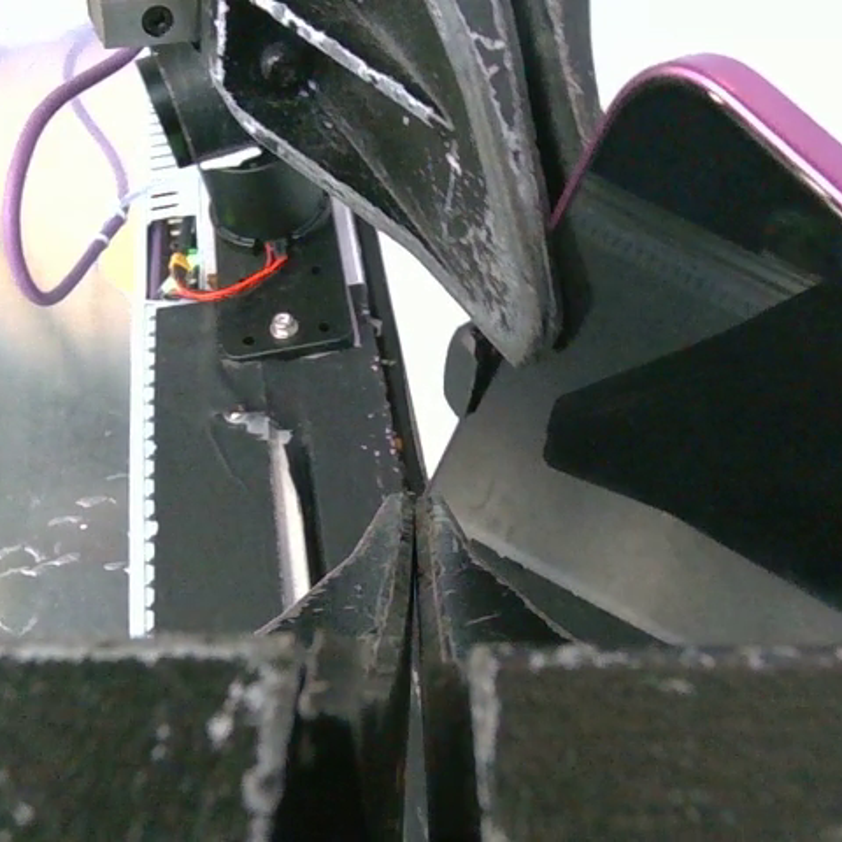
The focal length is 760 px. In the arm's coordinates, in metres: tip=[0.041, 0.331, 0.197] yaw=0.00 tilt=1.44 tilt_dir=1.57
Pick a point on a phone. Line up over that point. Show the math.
Phone: pixel (841, 451)
Going straight down, the gripper lands at: (447, 704)
Error right in the picture ≈ 0.056 m
Error up in the picture ≈ -0.020 m, ignoring height (the point only appears above the landing spot because of the viewpoint)
Picture right, in the arm's axes = (cos(yaw), sin(yaw)) = (cos(0.00), sin(0.00)) = (1.000, 0.000)
Picture up, in the arm's axes = (-sin(yaw), cos(yaw)) = (0.000, 1.000)
Move = error right * picture right + error up * picture up = 0.056 * (1.000, 0.000) + (-0.020) * (0.000, 1.000) = (0.056, -0.020) m
New position = tip + move = (0.041, 0.331) + (0.056, -0.020) = (0.097, 0.311) m
Length of the move = sqrt(0.056^2 + (-0.020)^2) = 0.059 m
Lined up before the move (within 0.02 m)? 0.059 >= 0.02, so no
